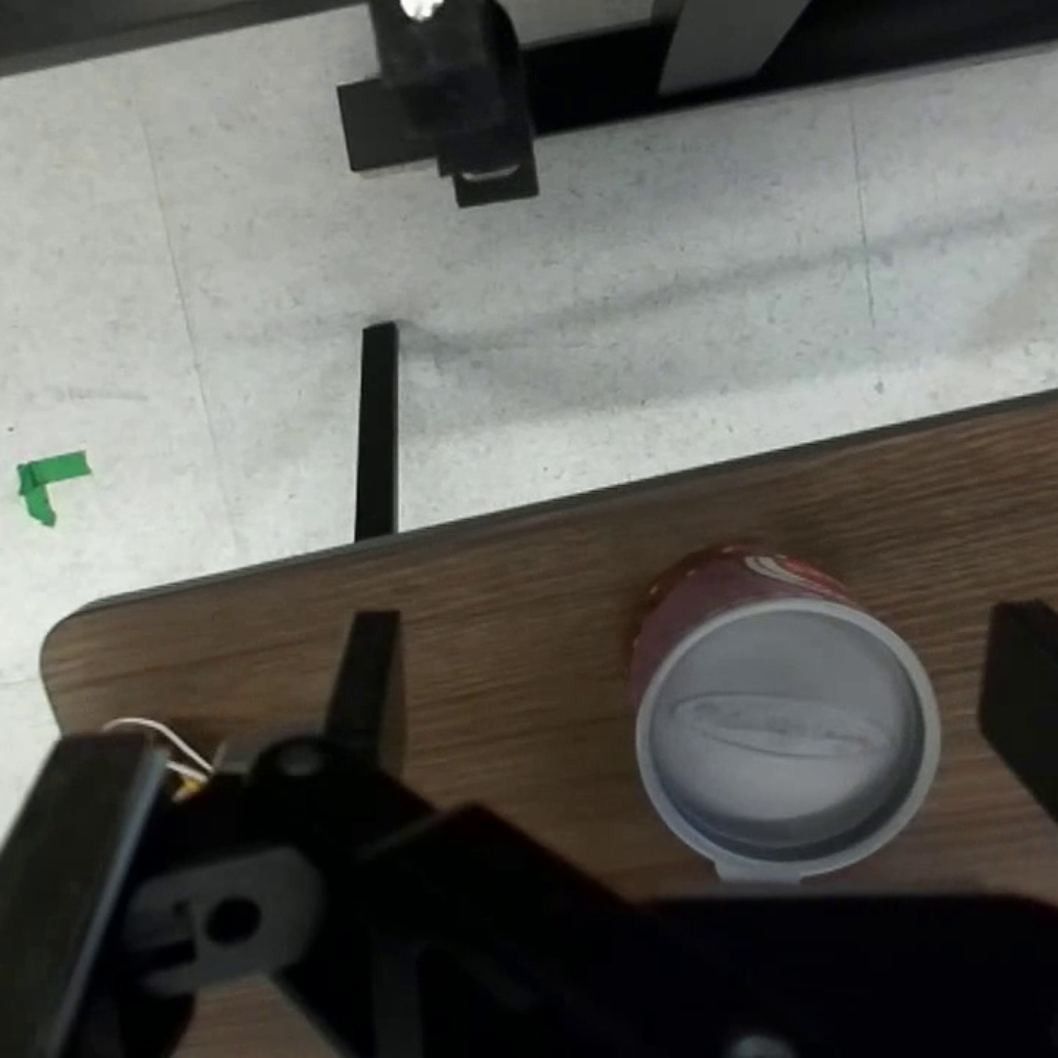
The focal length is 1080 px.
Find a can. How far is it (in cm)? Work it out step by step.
Location: (786, 735)
Endpoints: (673, 832), (867, 613)
Size in the image = sqrt((867 - 673)^2 + (832 - 613)^2) = 293 px
Real size ≈ 6.5 cm
Depth = focal length * real size / size in the image = 1080 * 6.5 / 293 = 24.0 cm
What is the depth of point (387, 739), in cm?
13.0
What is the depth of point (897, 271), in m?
1.013
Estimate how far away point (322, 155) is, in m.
1.041
